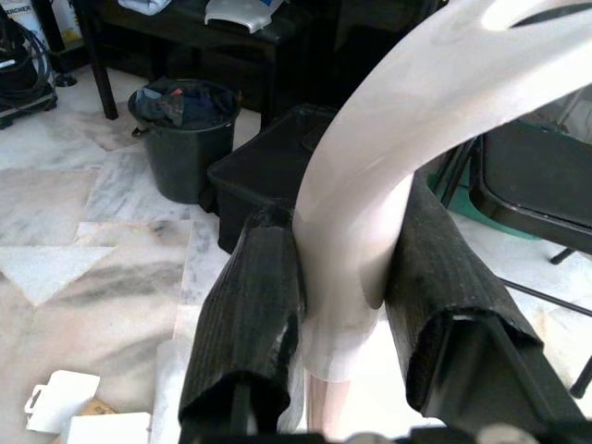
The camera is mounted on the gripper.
### Depth of the spot at (260, 155) from the viewer (millimeters)? Format: JSON
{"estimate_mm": 900}

### Give the depth of the spot at (92, 297) relative to the camera. [millimeters] Format: JSON
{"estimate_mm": 848}

### Tell me the distance from the viewpoint to the spot at (482, 265). [millimeters] Format: JSON
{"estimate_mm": 67}

### From the camera, how far is the spot at (569, 35) (millimeters)? Format: JSON
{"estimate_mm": 66}

